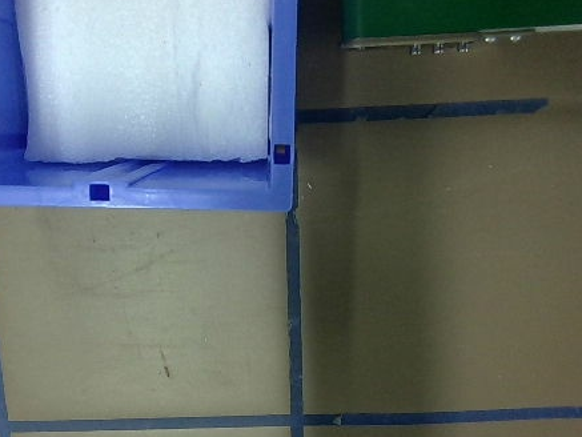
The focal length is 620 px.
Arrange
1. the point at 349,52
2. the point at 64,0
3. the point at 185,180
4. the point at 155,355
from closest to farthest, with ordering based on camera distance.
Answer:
1. the point at 185,180
2. the point at 64,0
3. the point at 349,52
4. the point at 155,355

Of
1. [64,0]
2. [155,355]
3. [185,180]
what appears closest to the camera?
[185,180]

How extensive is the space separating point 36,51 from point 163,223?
14.7cm

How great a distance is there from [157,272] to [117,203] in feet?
0.53

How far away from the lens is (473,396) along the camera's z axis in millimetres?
493

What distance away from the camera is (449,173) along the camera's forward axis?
0.47m

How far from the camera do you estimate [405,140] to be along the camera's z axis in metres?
0.46

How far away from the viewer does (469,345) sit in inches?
19.14

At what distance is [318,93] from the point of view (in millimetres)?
452

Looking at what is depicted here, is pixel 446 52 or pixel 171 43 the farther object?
pixel 446 52

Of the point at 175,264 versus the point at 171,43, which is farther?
the point at 175,264

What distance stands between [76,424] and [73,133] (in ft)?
0.78

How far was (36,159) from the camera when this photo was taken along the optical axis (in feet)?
1.36

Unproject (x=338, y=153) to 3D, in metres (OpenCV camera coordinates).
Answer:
(0.035, -0.047, 0.459)

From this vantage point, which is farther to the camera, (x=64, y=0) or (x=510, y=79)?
(x=510, y=79)

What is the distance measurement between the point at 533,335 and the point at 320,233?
0.18 metres

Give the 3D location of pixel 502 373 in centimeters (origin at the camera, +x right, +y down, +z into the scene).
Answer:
(16.5, 12.2, 49.1)

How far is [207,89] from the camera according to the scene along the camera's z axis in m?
0.41

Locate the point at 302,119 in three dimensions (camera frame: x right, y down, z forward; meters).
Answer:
(0.008, -0.072, 0.454)

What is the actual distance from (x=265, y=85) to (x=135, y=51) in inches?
3.51

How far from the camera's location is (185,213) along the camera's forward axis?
461 mm

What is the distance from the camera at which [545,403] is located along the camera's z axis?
496 mm

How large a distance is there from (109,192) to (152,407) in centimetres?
23.8
